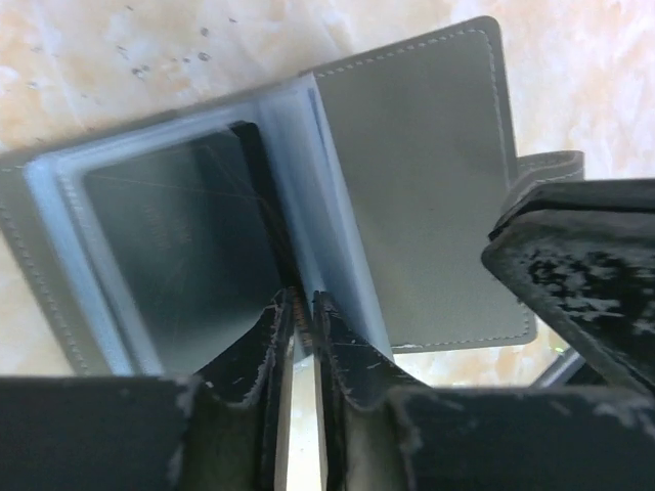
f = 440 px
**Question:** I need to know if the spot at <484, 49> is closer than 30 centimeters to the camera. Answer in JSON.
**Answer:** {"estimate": true}

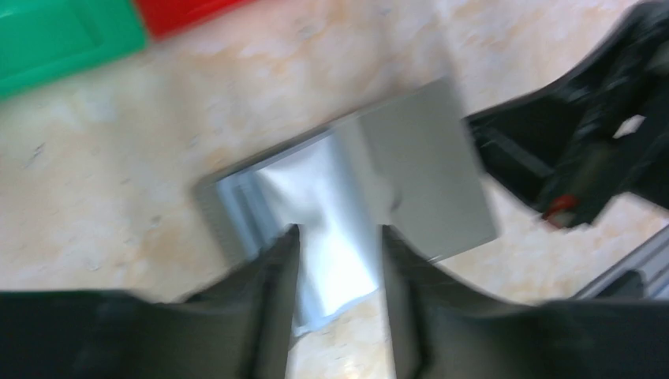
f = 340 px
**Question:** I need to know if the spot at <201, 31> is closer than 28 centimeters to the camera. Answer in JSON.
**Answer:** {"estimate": true}

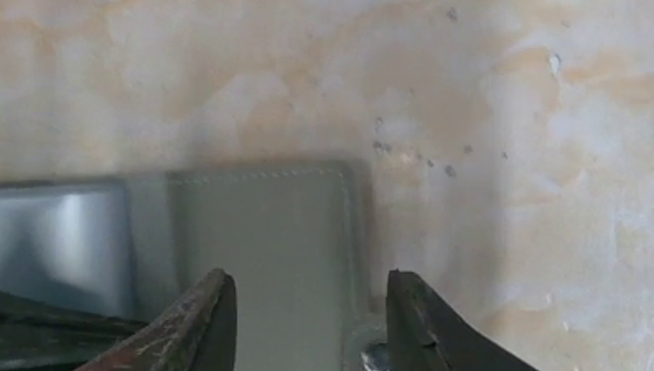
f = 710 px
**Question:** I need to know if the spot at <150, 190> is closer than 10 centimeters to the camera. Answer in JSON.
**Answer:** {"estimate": false}

